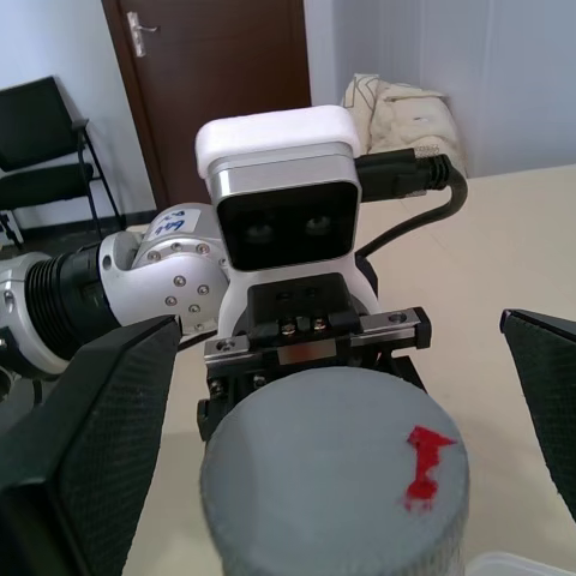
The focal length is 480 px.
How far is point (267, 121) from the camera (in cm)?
13.0
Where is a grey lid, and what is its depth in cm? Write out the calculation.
Position in the image: (310, 462)
Edges: (202, 471), (467, 471)
Size in pixels = 467 - 202 = 265 px
True size ≈ 4.5 cm
Distance = focal length * true size / size in pixels = 480 * 4.5 / 265 = 8.2 cm
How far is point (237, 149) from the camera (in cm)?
12.7
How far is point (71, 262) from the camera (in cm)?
23.7
